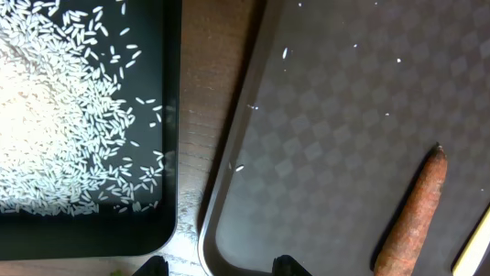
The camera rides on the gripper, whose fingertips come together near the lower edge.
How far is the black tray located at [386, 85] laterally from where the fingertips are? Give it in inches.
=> right 4.9
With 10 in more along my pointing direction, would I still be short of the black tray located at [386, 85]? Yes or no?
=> no
